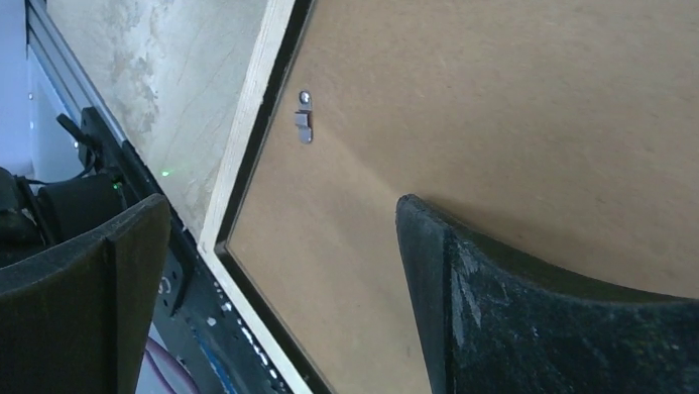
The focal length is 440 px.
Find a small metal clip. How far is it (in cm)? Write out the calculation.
Position in the image: (305, 98)
Edges: (302, 91), (304, 142)
Span in pixels = sqrt((304 - 302)^2 + (142 - 91)^2) = 51 px
Real span: about 2.2 cm
Distance = focal length * real span / span in pixels = 440 * 2.2 / 51 = 19.0 cm
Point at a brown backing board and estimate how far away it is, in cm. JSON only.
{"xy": [500, 71], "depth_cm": 12.5}
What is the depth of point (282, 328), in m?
0.237
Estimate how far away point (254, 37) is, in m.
0.221
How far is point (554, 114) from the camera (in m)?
0.118
